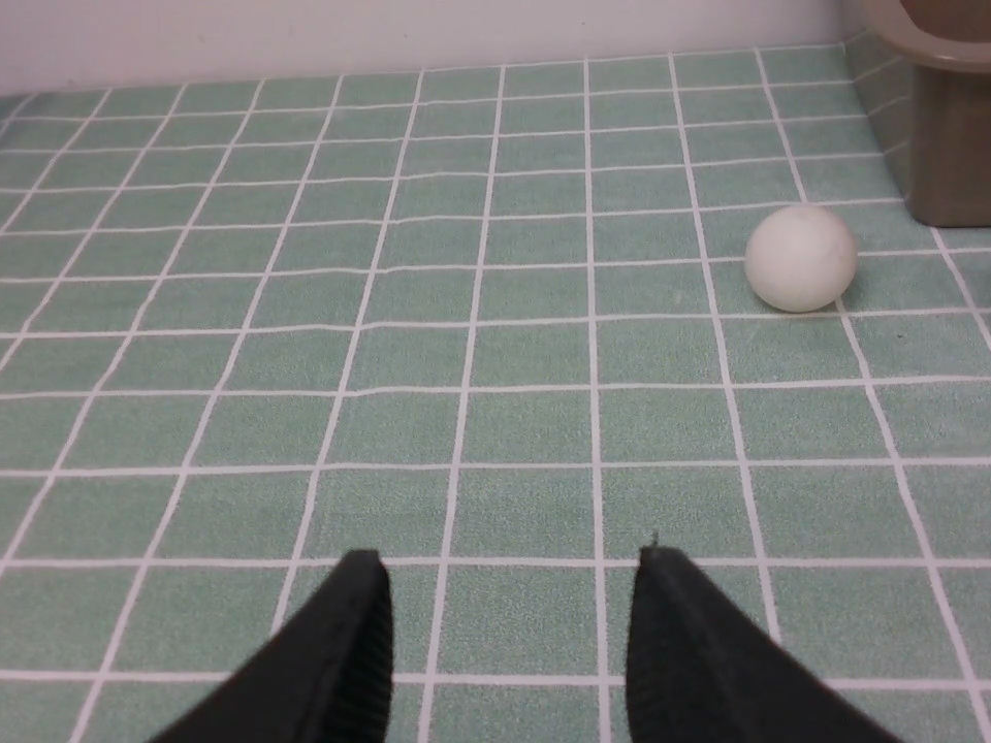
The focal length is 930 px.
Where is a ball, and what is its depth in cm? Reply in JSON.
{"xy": [800, 256], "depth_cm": 34.8}
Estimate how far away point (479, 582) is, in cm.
28.6
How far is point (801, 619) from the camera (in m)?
0.268
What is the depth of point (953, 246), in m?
0.390
